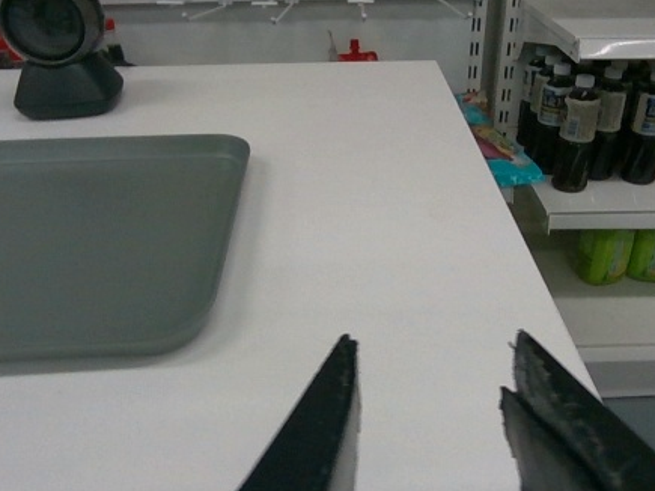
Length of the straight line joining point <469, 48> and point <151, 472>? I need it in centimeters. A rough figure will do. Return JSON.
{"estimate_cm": 114}
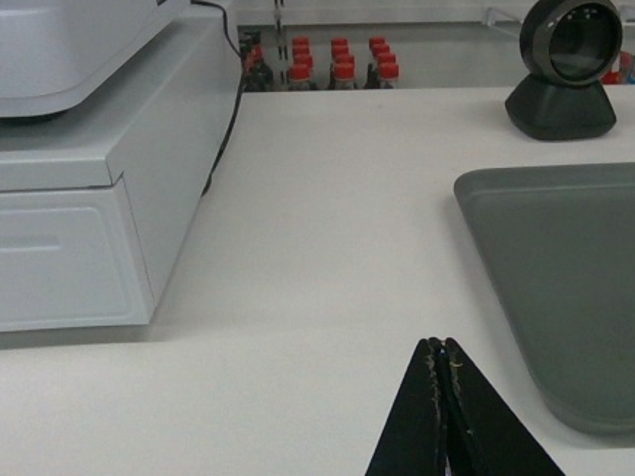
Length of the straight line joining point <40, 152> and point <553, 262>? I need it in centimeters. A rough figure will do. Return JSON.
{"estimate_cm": 30}
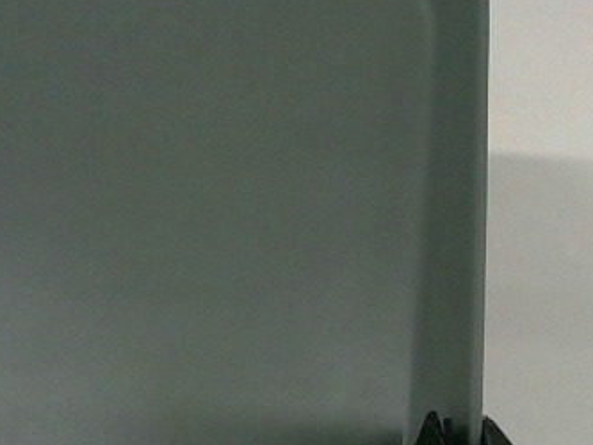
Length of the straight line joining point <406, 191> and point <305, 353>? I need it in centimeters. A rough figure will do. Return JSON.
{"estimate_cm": 3}
